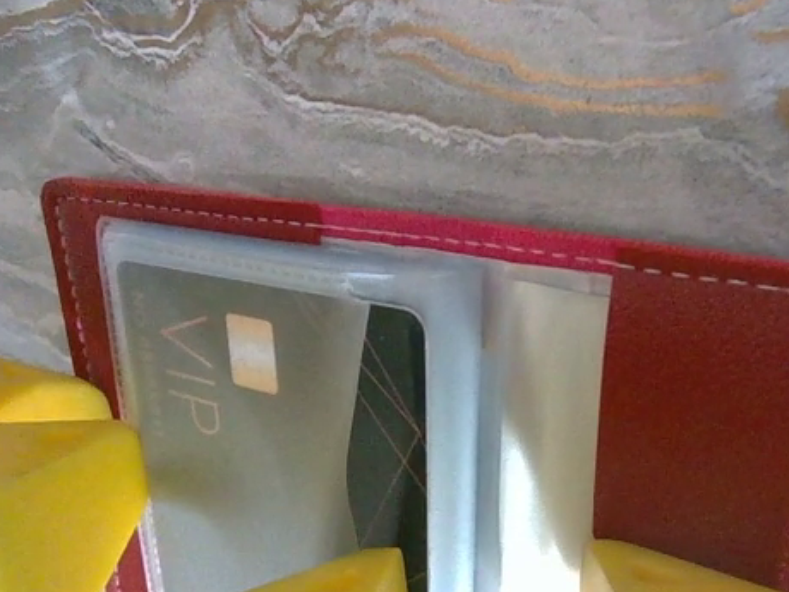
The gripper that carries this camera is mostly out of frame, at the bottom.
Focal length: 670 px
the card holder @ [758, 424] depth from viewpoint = 0.076 m
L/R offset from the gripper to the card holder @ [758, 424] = Right: 0.030 m
